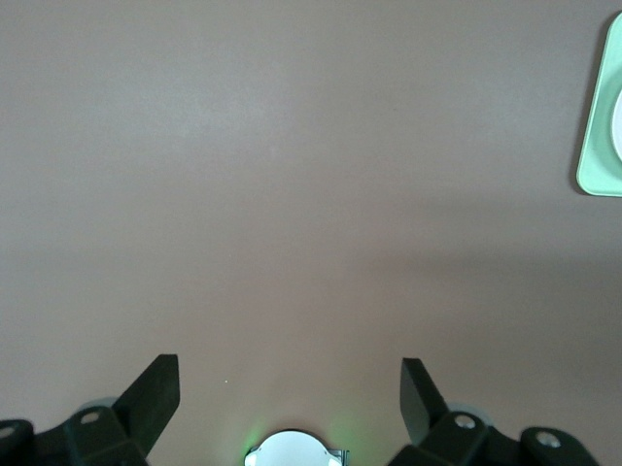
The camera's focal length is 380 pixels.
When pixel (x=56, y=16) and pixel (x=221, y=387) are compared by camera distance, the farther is pixel (x=221, y=387).
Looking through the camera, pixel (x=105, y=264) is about sixty-six centimetres away.
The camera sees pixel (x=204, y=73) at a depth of fifty-eight centimetres.
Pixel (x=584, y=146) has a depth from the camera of fifty-seven centimetres.
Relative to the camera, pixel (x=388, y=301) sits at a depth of sixty-five centimetres.
